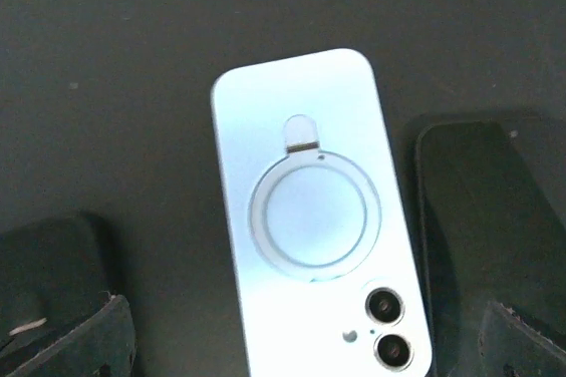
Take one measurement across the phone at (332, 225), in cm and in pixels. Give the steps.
True span ~ 7.6 cm
Endpoints: (230, 242), (403, 214)
Apparent span = sqrt((403 - 230)**2 + (242 - 214)**2) = 175 px
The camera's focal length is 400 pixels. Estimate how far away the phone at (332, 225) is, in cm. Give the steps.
Depth = focal length * true span / apparent span = 400 * 7.6 / 175 = 17.4 cm
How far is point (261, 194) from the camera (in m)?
0.17
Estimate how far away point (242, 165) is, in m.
0.18
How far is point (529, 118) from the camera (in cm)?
17.8
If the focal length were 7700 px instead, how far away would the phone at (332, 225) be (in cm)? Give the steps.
Depth = focal length * true span / apparent span = 7700 * 7.6 / 175 = 334.4 cm
